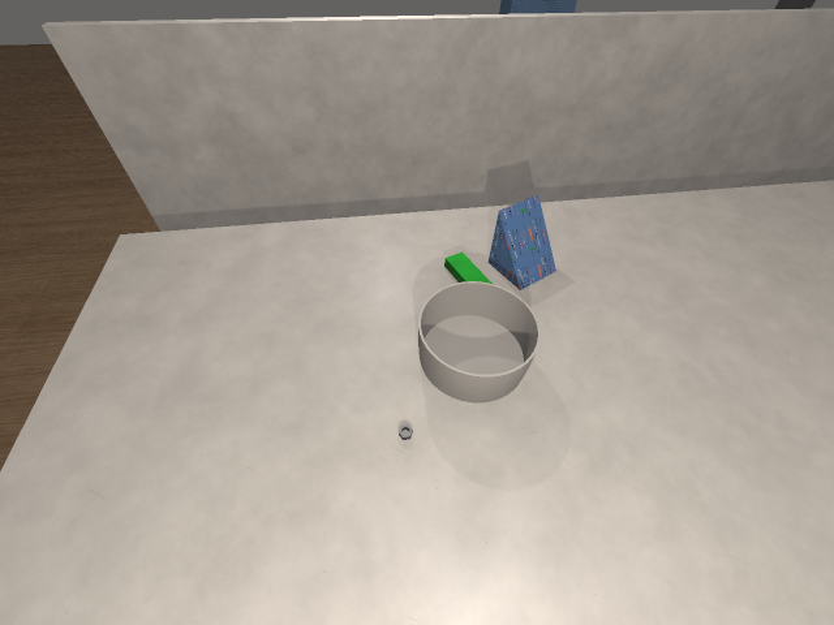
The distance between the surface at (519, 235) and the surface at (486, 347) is 20 centimetres.
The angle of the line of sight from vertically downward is 40 deg.
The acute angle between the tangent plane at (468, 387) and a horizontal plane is 88 deg.
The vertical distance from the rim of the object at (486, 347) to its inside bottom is 7 centimetres.
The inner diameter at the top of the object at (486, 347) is 16 centimetres.
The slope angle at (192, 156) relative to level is 90 deg.
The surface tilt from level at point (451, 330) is 0 deg.
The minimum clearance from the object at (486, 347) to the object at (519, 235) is 8 centimetres.
